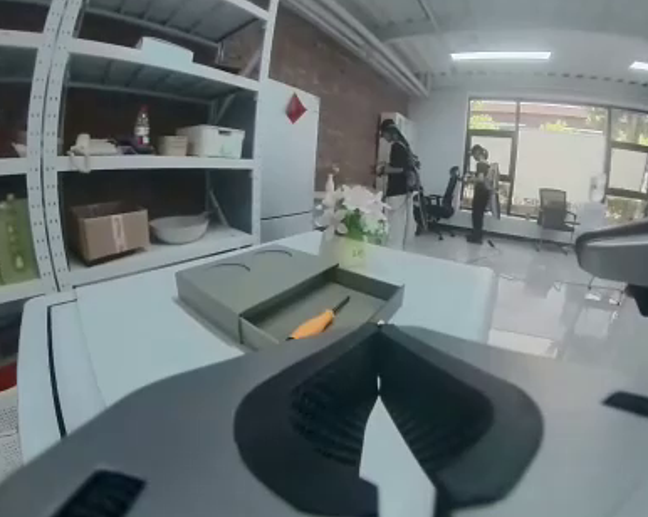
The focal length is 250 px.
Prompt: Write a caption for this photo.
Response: A gripper's view of a screwdriver in an open drawer box on a white table, with shelves and people in the background.

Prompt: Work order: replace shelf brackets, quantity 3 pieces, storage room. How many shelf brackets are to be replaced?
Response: The work order calls for 3 shelf brackets to be replaced.

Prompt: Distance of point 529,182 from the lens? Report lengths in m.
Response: Roughly 3.31 metres.

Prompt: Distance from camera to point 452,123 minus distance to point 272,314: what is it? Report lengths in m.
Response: 3.34 metres.

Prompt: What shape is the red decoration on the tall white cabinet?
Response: A diamond

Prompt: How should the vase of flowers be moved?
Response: Keep it upright and hold the vase, not the petals.

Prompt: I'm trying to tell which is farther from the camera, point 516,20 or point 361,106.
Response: point 361,106

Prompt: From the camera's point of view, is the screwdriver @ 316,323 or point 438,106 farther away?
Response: Point 438,106 is further away.

